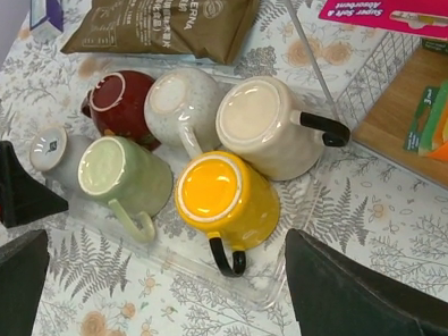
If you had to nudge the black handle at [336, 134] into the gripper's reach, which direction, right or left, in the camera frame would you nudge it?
Left.
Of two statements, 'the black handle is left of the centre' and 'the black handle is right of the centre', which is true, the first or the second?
The second.
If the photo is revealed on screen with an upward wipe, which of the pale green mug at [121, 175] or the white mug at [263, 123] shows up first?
The pale green mug.
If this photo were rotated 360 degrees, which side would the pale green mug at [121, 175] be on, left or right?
Left.
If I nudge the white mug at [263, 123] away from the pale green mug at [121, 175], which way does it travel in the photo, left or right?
Right.
